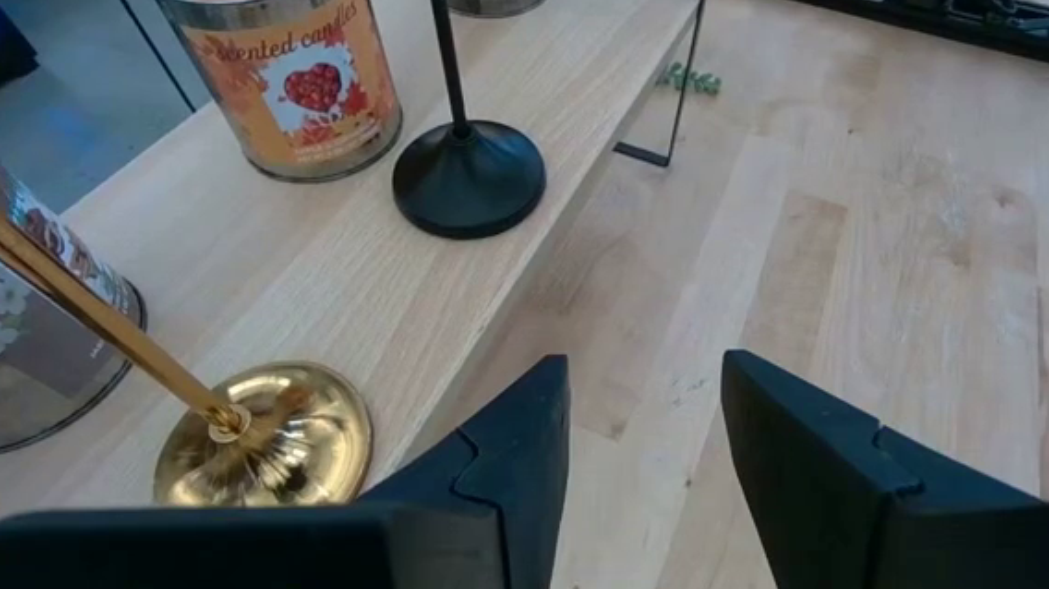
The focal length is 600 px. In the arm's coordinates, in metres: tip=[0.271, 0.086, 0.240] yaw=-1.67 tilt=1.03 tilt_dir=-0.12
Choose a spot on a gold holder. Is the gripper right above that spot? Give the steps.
Gold holder: pixel (268, 449)
Where the gripper would land: below the picture
Error right in the picture ≈ -0.102 m
Error up in the picture ≈ 0.015 m
Picture right, in the arm's axes = (cos(yaw), sin(yaw)) = (cos(-1.67), sin(-1.67)) = (-0.099, -0.995)
Picture up, in the arm's axes = (-sin(yaw), cos(yaw)) = (0.995, -0.099)
Move = error right * picture right + error up * picture up = -0.102 * (-0.099, -0.995) + 0.015 * (0.995, -0.099) = (0.025, 0.100) m
Goal = tip + move = (0.271, 0.086) + (0.025, 0.100) = (0.296, 0.186) m
Length of the move = sqrt(0.025^2 + 0.100^2) = 0.103 m
Lined up (within 0.02 m)? 0.103 >= 0.02, so no
